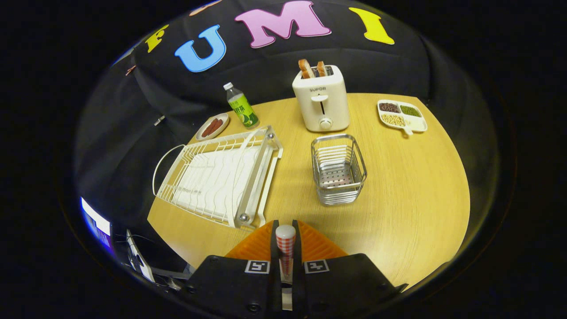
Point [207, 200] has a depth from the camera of 340 millimeters.
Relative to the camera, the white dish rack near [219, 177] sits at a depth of 380 millimeters.
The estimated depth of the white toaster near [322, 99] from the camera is 262 millimeters.
